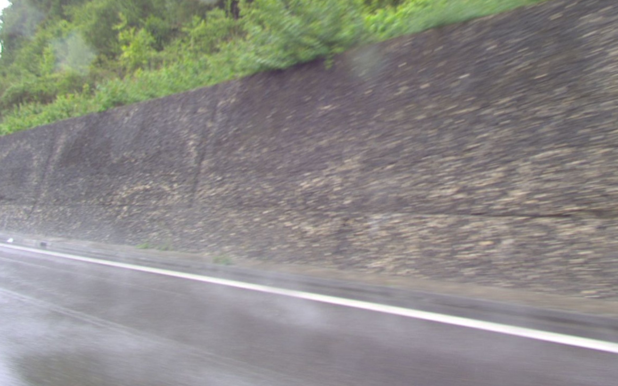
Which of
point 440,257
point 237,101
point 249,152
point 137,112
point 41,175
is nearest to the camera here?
point 440,257

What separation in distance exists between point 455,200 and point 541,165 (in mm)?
1298

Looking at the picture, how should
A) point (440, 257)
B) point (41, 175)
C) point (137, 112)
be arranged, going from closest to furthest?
point (440, 257)
point (137, 112)
point (41, 175)

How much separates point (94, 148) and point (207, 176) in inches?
264

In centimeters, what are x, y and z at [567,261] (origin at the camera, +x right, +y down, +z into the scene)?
(325, 84, 656)

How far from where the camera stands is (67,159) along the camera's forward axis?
730 inches

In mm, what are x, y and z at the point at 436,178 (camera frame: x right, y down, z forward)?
(1956, -225, 8103)

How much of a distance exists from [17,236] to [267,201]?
13.5 meters

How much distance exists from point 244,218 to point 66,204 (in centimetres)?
920

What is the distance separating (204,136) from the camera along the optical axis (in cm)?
1304

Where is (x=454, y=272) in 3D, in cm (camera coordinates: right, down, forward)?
(209, 110, 755)

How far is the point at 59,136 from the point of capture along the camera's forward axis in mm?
19848

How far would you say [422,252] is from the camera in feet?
26.0

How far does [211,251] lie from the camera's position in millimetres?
11478

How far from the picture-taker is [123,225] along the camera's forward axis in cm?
1453

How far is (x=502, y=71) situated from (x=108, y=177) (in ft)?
39.8

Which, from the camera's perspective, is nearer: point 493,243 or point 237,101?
point 493,243

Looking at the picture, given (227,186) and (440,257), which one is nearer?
(440,257)

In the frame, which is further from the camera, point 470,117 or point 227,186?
point 227,186

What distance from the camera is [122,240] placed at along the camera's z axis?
14468 mm

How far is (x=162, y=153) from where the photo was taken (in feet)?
46.5

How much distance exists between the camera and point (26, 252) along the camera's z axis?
1490 cm

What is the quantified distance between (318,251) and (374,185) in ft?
5.08
